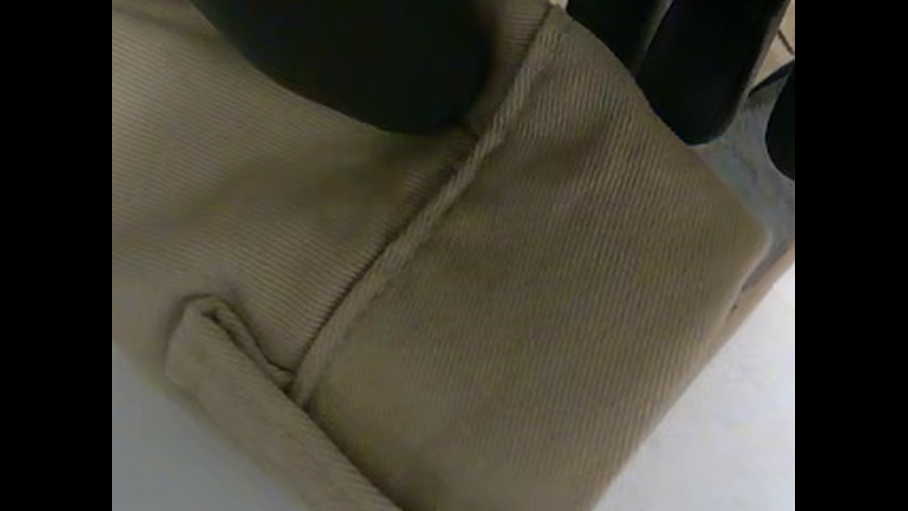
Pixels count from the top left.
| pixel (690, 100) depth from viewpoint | 12.1 cm |
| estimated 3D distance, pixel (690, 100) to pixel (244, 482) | 9.0 cm |
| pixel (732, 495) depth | 16.2 cm |
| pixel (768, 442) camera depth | 17.0 cm |
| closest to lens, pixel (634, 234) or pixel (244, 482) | pixel (634, 234) |
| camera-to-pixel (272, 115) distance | 12.3 cm |
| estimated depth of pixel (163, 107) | 12.5 cm |
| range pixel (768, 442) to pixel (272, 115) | 11.8 cm |
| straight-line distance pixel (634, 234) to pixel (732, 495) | 7.7 cm |
